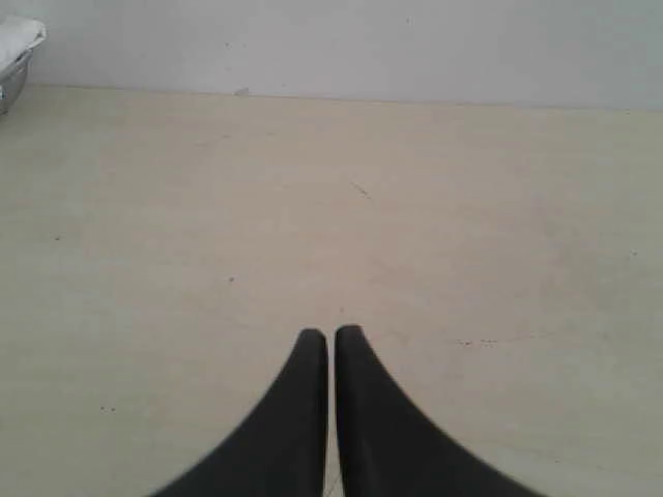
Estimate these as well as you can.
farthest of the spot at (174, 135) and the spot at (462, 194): the spot at (174, 135)
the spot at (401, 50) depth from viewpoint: 61cm
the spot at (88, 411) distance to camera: 30cm
